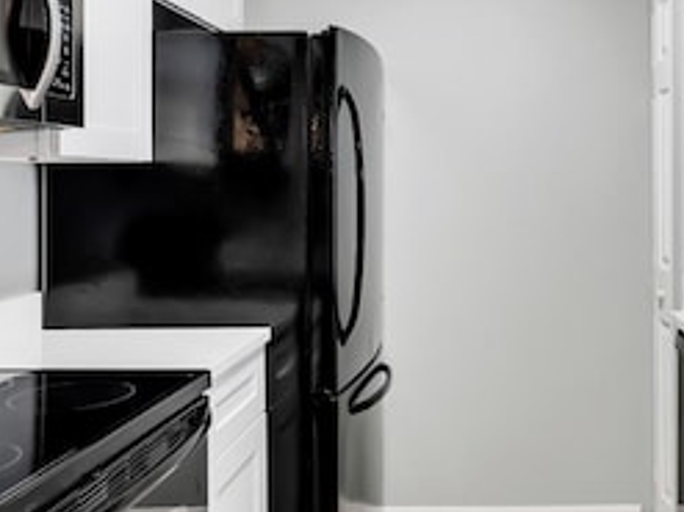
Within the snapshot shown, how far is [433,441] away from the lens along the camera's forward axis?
10.5 ft

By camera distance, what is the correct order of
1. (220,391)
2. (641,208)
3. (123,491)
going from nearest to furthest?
(123,491) → (220,391) → (641,208)

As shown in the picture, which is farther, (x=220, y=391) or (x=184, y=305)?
(x=184, y=305)

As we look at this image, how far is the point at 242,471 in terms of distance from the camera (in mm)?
2119

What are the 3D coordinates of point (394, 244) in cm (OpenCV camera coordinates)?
(22, -5, 318)

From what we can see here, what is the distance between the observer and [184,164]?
2.33 m

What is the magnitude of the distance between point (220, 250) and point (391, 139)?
1.07 meters

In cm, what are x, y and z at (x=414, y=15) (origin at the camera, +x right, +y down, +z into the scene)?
(29, -94, 308)

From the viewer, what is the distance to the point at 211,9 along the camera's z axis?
9.24ft

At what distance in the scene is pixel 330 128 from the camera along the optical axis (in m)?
2.22

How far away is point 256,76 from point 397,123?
0.98 metres

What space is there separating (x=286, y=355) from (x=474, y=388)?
113 centimetres

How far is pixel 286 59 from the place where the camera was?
2.24 metres

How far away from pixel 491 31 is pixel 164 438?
6.74 feet

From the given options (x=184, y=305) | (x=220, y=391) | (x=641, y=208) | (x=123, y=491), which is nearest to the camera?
(x=123, y=491)

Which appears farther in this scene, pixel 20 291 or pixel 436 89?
pixel 436 89

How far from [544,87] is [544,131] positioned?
17cm

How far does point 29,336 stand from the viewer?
2362 millimetres

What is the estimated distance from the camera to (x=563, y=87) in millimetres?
2993

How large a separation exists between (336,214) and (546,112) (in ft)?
3.91

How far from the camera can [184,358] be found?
196cm

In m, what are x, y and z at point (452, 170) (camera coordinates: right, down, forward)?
(0.44, -0.34, 3.11)

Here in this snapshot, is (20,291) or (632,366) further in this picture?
(632,366)
